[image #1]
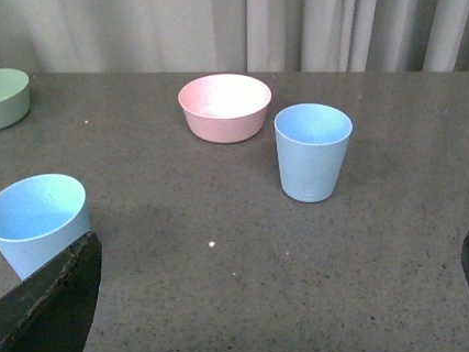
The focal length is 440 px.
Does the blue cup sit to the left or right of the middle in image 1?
right
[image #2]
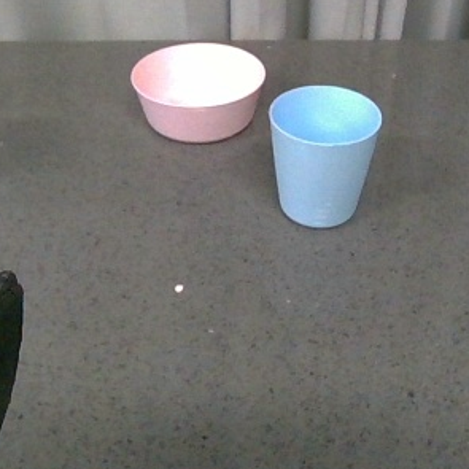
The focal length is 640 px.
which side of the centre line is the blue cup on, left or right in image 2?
right
